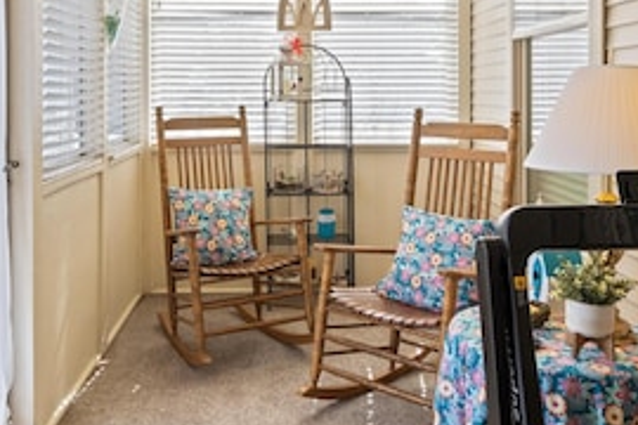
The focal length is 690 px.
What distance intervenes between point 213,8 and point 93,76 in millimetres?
1390

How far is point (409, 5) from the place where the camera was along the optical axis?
443cm

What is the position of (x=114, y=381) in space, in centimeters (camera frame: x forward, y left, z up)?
(322, 92, -74)

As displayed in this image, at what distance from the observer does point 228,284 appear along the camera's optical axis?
4.50m

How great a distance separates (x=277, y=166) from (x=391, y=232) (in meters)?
0.85

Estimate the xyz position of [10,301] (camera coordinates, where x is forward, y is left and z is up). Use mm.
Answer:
(2408, 1056, -291)

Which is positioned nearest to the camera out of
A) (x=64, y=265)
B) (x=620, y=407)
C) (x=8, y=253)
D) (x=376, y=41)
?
(x=620, y=407)

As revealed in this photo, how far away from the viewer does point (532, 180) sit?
3.60 m

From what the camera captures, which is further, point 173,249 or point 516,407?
point 173,249

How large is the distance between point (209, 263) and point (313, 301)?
1.89 feet

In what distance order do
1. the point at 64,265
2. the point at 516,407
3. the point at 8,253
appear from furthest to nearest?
1. the point at 64,265
2. the point at 8,253
3. the point at 516,407

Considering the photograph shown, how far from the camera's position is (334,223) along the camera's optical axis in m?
4.35

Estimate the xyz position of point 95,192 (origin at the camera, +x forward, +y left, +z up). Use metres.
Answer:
(3.33, 1.08, 0.11)

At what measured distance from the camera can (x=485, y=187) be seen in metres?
3.17

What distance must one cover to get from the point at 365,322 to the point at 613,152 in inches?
58.8

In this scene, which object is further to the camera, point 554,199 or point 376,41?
point 376,41

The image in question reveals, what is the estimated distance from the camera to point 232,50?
4418mm

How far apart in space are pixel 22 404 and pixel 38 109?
3.37 feet

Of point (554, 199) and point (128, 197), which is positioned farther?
point (128, 197)

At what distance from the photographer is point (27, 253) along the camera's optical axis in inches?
94.7

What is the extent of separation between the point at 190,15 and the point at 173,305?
75.1 inches

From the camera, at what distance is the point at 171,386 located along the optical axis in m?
3.19

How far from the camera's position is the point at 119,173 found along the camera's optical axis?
3818mm
